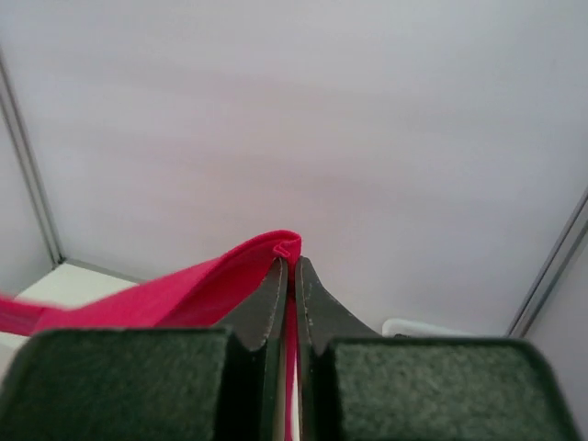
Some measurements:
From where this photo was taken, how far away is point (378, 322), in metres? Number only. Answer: 0.852
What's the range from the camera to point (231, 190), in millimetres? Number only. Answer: 793
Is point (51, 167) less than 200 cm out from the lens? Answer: Yes.
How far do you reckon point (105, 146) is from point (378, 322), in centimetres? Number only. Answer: 76.4
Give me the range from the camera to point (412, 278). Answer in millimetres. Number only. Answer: 773
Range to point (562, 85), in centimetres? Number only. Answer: 54.5
